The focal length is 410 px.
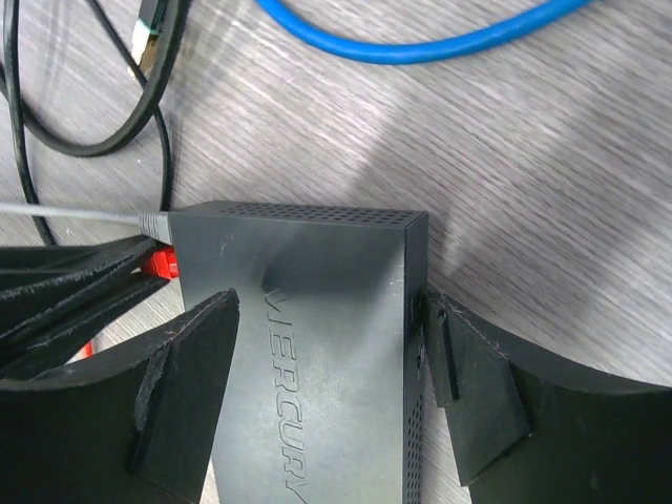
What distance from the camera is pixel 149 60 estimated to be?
164mm

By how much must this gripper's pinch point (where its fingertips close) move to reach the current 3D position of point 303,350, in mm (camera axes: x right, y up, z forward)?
(-10, -18, 2)

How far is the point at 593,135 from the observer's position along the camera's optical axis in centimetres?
11.5

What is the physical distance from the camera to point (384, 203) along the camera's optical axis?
0.149m

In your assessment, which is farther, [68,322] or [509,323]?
[68,322]

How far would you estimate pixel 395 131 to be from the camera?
14.0cm

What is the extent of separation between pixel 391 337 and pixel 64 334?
0.127 m

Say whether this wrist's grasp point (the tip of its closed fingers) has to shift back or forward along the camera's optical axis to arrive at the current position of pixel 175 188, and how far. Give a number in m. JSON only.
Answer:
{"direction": "forward", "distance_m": 0.044}

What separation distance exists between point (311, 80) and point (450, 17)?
2.01 inches

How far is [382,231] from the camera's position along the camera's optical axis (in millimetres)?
124

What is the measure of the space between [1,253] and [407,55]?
0.188 metres

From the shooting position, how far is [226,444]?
0.190 meters

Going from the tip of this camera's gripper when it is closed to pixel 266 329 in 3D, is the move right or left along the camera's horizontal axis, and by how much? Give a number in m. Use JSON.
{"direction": "left", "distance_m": 0.024}

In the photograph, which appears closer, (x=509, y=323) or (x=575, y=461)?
(x=575, y=461)

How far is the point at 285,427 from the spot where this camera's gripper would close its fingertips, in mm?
61

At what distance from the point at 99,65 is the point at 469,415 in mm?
215

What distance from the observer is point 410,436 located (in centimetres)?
15.2

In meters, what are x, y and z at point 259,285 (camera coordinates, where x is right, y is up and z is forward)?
(-0.029, -0.012, 0.151)

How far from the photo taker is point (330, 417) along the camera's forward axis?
6.15 inches

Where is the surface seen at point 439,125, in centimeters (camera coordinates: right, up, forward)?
(3.3, 4.1, 13.3)

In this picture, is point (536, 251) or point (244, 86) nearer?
point (536, 251)

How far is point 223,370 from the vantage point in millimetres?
130

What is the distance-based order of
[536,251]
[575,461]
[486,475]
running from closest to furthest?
[575,461], [486,475], [536,251]

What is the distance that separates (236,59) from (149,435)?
0.445 ft

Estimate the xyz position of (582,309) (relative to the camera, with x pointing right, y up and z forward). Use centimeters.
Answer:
(7.8, -1.8, 12.9)

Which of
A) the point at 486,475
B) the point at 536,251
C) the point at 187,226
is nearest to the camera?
the point at 486,475

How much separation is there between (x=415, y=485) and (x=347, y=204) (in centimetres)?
11.8
